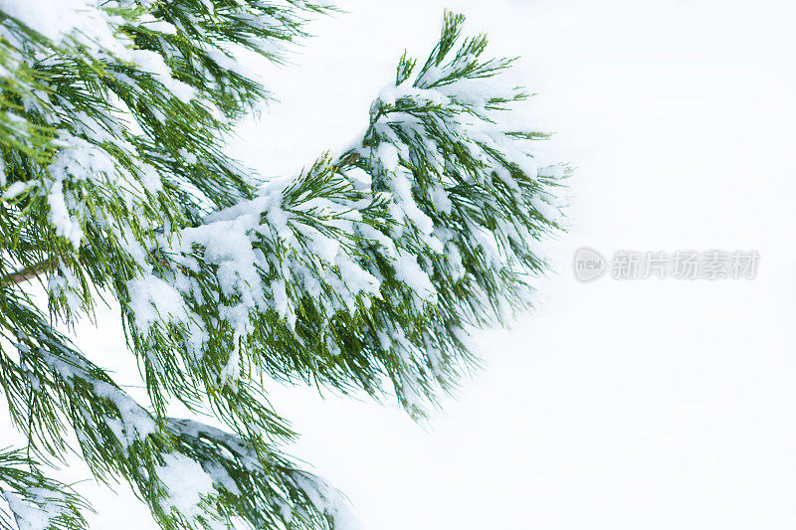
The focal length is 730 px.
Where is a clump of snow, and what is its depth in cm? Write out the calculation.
Location: (184, 484)
Edges: (170, 453), (197, 516)
Size in pixels = sqrt((197 - 170)^2 + (516 - 453)^2) = 69 px
True size: about 7.5 cm
Depth = focal length * true size / size in pixels = 730 * 7.5 / 69 = 79.3 cm
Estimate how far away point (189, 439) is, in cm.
90.0
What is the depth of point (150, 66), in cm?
71.2
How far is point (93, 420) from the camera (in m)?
0.81
